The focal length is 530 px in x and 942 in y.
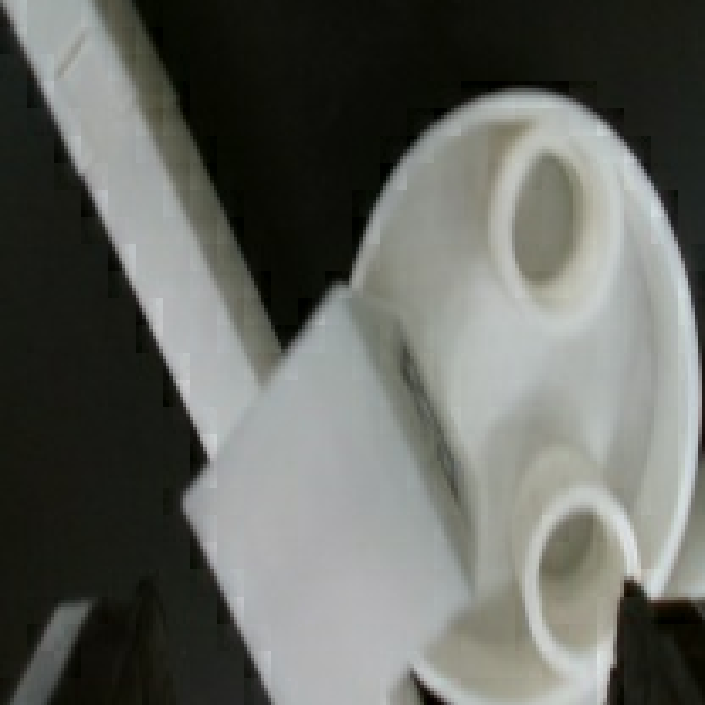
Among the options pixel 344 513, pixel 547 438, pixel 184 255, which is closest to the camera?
pixel 344 513

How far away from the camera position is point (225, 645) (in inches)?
7.71

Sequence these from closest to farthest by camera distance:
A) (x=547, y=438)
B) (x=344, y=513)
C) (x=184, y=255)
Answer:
(x=344, y=513) → (x=184, y=255) → (x=547, y=438)

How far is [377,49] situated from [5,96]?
12.1 centimetres

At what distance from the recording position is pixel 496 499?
17.2 centimetres

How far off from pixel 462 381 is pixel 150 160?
0.10 metres

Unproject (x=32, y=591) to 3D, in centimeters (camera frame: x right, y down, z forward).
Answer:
(-11.7, 4.9, 19.8)

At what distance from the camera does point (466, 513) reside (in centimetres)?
10.7

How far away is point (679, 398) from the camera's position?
5.79 inches

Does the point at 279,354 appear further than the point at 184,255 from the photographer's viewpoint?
Yes

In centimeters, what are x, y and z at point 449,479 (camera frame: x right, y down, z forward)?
(1.9, 1.4, 10.3)

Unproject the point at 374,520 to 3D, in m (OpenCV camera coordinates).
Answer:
(0.004, 0.015, 0.085)

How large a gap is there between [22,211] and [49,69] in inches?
1.96

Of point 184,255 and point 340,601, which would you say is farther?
point 184,255

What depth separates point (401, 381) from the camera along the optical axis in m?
0.10

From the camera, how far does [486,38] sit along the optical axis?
16.3cm

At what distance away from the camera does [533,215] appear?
0.529 feet

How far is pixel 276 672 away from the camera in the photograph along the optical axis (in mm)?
90

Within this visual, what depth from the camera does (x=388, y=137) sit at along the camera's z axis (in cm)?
16.9

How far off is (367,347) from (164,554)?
13.6 centimetres

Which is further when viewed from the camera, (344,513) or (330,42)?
(330,42)

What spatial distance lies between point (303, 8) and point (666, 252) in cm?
11.0
